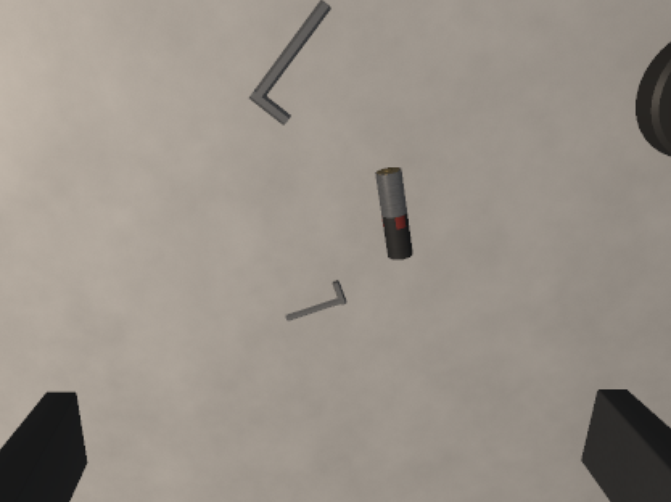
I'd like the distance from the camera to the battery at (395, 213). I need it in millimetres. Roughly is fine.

I'd say 378 mm.

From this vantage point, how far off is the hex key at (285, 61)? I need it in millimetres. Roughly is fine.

About 344 mm.

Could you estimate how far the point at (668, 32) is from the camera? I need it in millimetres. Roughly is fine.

About 365 mm from the camera.

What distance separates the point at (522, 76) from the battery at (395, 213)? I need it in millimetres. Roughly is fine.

I'd say 125 mm.

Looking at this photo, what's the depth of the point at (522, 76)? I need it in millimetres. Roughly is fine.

Roughly 368 mm from the viewpoint.

